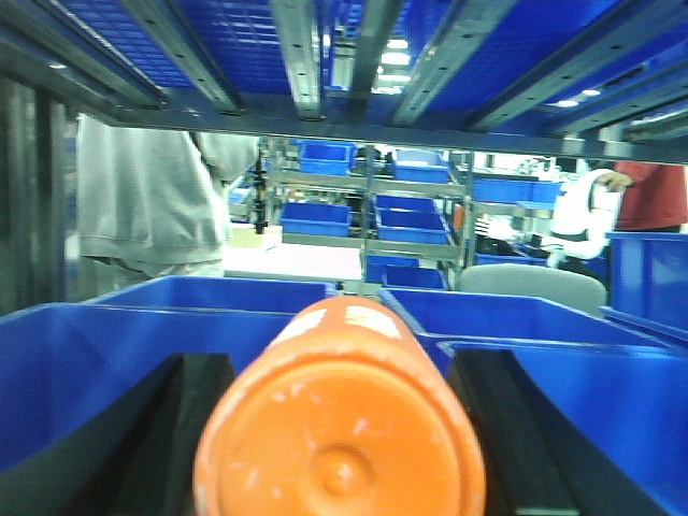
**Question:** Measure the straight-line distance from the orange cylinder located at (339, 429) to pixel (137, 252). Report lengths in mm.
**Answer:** 1411 mm

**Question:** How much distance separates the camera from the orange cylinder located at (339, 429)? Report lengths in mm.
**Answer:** 92 mm

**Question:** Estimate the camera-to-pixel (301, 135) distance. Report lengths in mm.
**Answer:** 994 mm

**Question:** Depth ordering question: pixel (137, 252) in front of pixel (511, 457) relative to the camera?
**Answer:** No

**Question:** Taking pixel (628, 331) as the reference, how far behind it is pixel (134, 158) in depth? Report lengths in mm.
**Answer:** 608 mm

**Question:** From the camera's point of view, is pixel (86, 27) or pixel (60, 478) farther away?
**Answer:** Pixel (86, 27)

